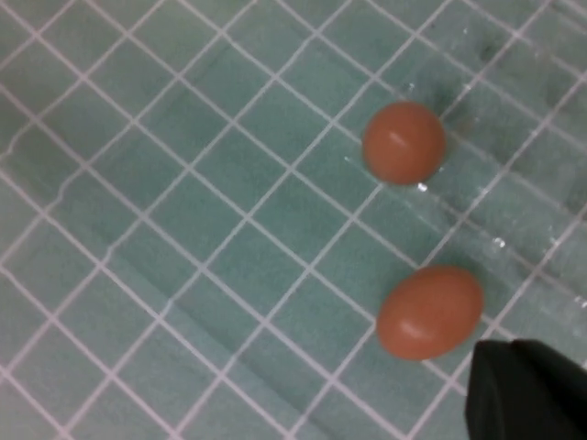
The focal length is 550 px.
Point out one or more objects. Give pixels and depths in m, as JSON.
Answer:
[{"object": "egg whole", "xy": [429, 311], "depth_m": 0.271}, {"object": "egg tray", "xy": [523, 174], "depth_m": 0.324}]

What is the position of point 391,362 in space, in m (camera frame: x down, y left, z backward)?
(0.071, -0.054, -0.304)

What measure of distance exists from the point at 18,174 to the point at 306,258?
0.186 m

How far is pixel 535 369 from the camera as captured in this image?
10.0 cm

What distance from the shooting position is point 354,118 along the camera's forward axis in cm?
34.4

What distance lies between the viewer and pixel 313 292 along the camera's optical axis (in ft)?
1.037

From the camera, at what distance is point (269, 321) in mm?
314

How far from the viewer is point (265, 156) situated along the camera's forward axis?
0.339 m

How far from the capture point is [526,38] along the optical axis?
356 millimetres

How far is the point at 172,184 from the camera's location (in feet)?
1.109

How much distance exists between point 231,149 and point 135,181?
0.202 ft

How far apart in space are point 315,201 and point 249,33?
121 millimetres

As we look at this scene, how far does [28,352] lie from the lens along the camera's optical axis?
12.59 inches

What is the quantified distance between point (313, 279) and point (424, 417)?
3.71 inches

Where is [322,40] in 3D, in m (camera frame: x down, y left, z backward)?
(-0.122, -0.019, -0.357)
